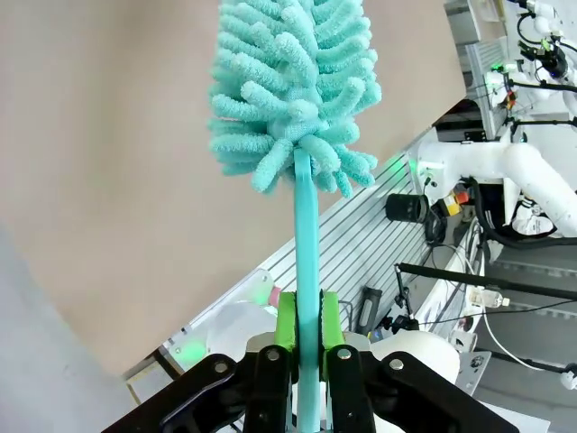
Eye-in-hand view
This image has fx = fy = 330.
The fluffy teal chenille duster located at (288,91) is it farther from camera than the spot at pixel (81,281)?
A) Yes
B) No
B
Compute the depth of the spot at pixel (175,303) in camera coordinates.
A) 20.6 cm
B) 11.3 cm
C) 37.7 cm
C
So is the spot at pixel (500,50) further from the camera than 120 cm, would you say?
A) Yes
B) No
A
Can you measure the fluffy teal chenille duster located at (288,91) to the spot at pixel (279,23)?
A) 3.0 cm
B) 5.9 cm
A
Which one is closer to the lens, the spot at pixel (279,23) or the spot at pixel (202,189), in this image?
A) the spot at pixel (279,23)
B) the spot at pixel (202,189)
A
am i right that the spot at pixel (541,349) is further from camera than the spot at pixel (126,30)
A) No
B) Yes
B
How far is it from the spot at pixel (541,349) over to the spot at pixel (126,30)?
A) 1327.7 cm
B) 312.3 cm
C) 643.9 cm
B
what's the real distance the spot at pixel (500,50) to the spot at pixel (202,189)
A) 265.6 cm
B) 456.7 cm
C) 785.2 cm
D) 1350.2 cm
A
